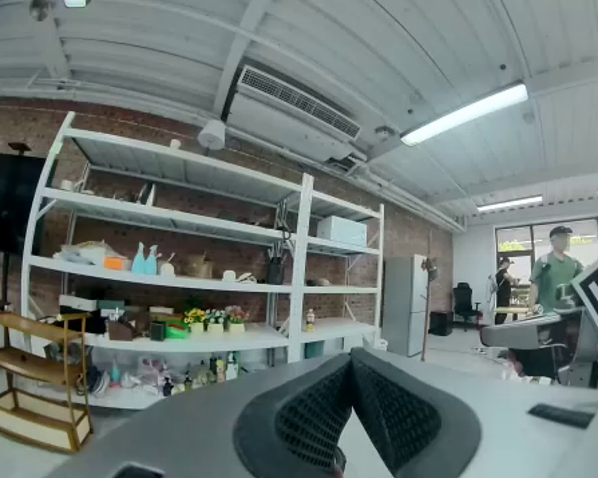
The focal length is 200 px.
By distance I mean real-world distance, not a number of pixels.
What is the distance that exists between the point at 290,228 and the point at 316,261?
0.522m

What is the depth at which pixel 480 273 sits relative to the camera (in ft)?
12.403

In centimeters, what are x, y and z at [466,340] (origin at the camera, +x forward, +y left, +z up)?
(271.1, -310.5, -196.0)

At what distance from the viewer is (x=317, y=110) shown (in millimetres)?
1805

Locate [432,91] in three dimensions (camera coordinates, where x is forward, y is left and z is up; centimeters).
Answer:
(144.2, -118.5, 147.1)

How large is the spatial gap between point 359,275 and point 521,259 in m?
4.514

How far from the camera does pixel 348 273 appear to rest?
2.622 metres

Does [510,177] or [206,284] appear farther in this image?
[510,177]

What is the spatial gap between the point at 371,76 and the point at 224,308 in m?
2.600

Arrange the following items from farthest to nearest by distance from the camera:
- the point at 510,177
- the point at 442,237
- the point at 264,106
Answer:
the point at 442,237
the point at 510,177
the point at 264,106

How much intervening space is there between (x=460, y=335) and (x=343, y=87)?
474.6 cm

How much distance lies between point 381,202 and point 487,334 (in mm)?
3345

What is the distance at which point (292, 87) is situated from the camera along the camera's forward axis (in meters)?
1.604

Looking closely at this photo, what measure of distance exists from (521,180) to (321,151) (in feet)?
10.625

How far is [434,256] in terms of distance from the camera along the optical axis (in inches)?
154.73

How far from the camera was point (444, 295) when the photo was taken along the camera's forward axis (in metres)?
4.029

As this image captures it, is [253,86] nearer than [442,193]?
Yes

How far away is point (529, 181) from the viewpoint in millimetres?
1862

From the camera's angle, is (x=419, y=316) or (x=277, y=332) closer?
(x=277, y=332)

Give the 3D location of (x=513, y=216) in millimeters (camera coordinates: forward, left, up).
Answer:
(3271, -5208, 708)

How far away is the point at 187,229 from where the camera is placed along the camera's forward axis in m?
1.826

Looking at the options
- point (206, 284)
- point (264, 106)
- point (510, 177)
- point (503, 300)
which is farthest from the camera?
point (503, 300)

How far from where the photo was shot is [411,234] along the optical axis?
11.636 feet
